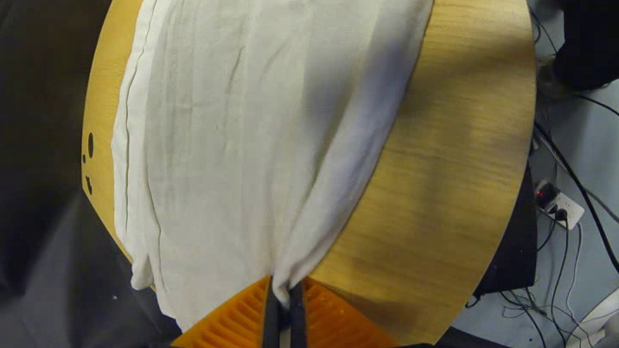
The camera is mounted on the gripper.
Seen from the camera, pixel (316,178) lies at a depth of 12.8 centimeters.
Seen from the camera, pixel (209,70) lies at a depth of 16.6 centimeters.
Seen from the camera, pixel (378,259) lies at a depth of 12.0 centimeters.
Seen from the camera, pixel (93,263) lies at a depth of 51.9 centimeters.
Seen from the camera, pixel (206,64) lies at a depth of 16.7 centimeters.
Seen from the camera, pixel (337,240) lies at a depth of 13.1 centimeters.
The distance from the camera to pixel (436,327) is 10.4 centimeters.
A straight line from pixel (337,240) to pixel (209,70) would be 14.6 centimeters long.
